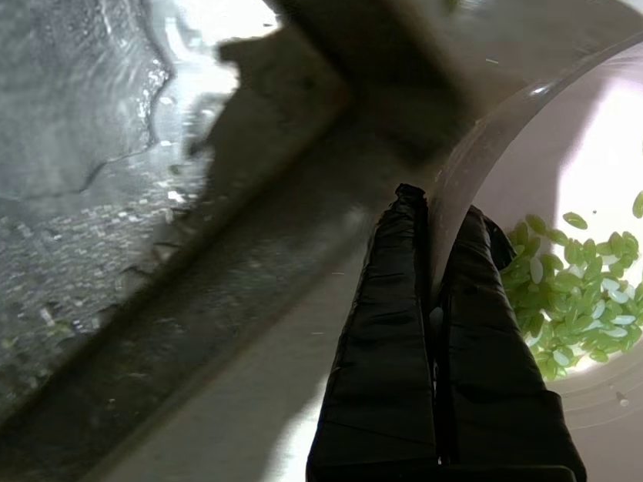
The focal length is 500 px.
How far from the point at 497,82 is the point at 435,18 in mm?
33

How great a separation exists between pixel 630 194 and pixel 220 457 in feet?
0.641

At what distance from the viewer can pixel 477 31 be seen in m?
0.181

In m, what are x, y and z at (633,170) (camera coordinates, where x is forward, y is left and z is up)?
(0.149, -0.097, 0.022)

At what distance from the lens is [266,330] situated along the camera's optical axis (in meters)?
0.216

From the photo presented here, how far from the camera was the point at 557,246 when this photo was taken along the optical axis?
0.502ft

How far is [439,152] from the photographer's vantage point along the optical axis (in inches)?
7.67

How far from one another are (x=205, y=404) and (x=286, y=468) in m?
0.049

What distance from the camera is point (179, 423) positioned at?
0.225 m

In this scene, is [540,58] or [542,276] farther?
[540,58]

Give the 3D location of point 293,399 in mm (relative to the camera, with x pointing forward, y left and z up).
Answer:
(223, 12, -69)

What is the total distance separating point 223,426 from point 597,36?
22.1 cm

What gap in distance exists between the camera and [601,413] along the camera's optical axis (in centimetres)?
16.0

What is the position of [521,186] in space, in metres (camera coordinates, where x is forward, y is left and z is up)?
(0.148, -0.060, 0.016)

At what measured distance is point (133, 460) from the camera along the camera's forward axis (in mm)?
228

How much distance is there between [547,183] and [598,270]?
3.3 cm

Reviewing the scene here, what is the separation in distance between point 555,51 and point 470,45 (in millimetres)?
34

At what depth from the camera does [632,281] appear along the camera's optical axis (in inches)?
6.14

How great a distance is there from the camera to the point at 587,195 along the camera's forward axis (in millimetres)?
150
